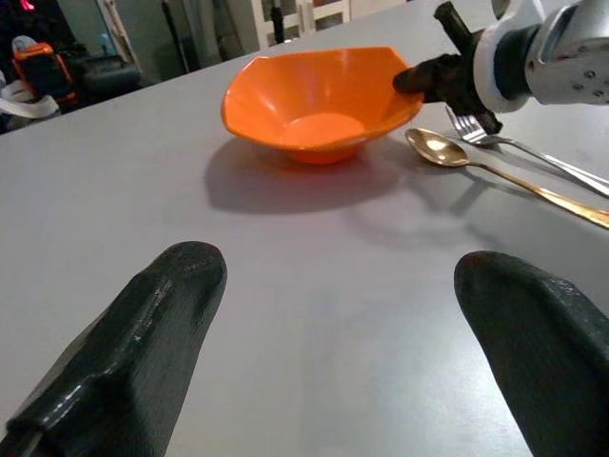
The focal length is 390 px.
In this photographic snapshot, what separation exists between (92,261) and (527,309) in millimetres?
304

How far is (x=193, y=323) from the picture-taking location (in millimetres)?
83

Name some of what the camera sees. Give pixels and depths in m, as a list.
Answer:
- silver fork (519, 145): 0.353 m

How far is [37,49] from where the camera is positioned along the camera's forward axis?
2.130 ft

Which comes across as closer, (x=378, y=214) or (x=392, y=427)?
(x=392, y=427)

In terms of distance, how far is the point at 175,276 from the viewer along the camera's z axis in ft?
0.248

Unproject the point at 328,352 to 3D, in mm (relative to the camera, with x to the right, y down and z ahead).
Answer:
(11, 69, 210)

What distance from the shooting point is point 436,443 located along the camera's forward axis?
0.167m

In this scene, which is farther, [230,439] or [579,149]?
[579,149]

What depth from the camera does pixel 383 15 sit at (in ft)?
2.849

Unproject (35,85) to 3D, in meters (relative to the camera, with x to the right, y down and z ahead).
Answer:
(-0.463, -0.239, 0.647)

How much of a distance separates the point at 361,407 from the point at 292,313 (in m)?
0.070

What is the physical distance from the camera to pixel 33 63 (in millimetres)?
639

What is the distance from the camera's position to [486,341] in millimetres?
90

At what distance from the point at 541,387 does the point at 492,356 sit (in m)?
0.018

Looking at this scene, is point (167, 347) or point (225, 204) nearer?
point (167, 347)

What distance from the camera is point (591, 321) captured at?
6.3 centimetres

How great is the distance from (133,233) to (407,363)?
239 mm
